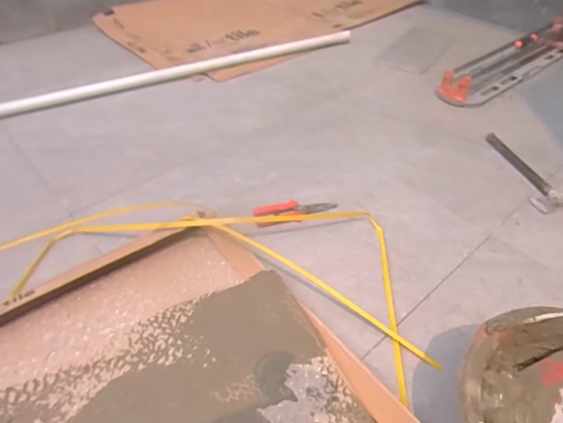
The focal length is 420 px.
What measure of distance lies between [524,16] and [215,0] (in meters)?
1.206

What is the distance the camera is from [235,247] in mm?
745

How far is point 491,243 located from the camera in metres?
0.794

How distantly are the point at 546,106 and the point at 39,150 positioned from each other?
1317mm

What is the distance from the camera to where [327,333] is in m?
0.624

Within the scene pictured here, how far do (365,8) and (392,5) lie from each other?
0.418 feet

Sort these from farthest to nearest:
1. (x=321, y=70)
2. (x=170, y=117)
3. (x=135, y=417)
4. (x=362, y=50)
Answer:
(x=362, y=50)
(x=321, y=70)
(x=170, y=117)
(x=135, y=417)

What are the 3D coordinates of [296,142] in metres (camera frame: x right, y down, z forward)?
(0.037, -0.171, 1.035)

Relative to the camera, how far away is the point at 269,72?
1212 millimetres

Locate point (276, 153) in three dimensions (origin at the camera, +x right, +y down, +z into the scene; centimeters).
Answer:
(-1.2, -13.8, 100.1)

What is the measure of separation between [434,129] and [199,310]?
80.9 cm

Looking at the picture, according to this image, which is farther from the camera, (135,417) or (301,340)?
(301,340)

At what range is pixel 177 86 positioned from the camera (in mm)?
1106

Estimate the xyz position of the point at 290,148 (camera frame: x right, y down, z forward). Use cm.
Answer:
(2.3, -15.3, 101.6)

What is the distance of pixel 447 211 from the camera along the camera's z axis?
85.3 cm

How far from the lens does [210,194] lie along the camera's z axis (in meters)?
0.883

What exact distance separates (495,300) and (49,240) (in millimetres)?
787

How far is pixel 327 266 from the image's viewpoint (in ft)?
2.443

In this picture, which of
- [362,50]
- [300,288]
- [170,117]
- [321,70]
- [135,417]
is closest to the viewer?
[135,417]

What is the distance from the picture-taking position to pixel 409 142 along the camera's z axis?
106.0 cm

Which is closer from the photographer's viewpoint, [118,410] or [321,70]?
[118,410]

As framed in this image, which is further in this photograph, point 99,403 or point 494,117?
point 494,117

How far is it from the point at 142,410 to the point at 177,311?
15.3cm
